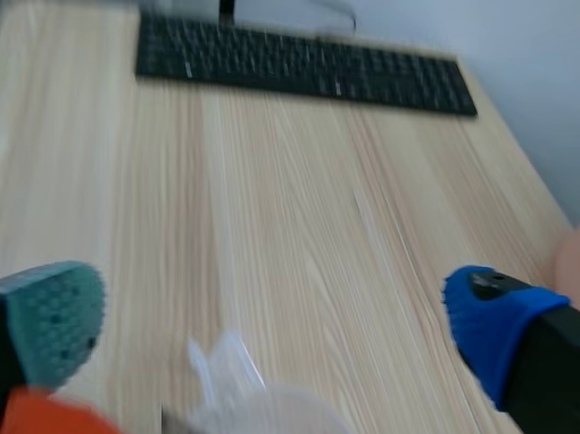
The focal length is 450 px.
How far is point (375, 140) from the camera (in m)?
0.502
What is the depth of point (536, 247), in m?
0.460
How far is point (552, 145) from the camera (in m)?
0.664
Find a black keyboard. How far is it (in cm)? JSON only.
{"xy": [184, 50], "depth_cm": 49.4}
